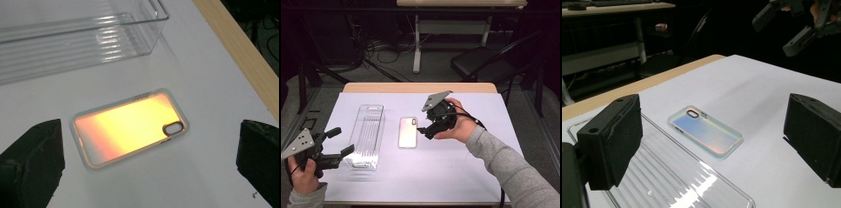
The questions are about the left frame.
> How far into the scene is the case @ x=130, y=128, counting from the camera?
29.9cm
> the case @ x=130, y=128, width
7.3cm
